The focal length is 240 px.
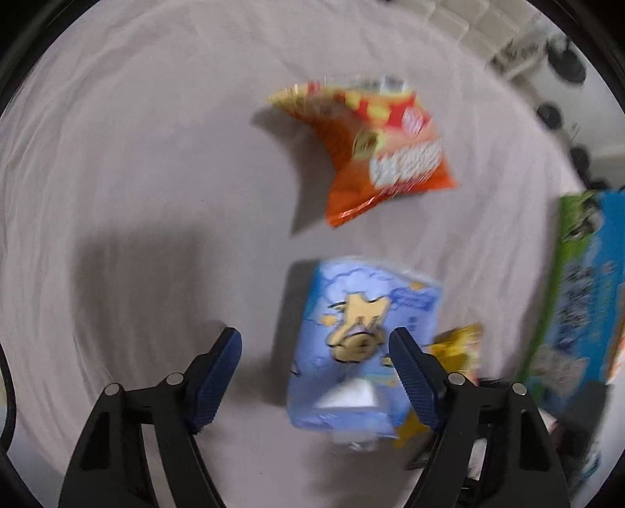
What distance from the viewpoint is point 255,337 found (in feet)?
0.370

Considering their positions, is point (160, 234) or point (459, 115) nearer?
point (160, 234)

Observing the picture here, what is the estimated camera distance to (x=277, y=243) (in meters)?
0.110

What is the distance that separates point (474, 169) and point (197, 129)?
0.554 feet

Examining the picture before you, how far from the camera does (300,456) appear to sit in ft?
0.408

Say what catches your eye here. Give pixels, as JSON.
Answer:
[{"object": "pale blue bag", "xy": [359, 340]}, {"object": "orange bag", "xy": [371, 152]}, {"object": "box", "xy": [578, 297]}]

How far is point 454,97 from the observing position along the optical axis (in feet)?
0.390

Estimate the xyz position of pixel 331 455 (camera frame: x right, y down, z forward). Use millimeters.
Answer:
(12, 133, 128)

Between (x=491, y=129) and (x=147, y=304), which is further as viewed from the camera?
(x=491, y=129)

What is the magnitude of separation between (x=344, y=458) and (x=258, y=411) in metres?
0.078

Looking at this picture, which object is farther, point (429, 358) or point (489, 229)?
point (489, 229)

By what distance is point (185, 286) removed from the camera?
0.345 ft

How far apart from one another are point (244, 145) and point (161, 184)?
0.046 meters

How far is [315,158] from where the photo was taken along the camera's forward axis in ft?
0.358

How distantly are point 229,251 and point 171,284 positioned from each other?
3.5cm

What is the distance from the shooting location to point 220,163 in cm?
10.2

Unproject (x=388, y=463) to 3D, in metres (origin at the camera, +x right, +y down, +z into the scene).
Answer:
(0.061, 0.163, 0.139)

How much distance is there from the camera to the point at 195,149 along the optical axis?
0.324 ft
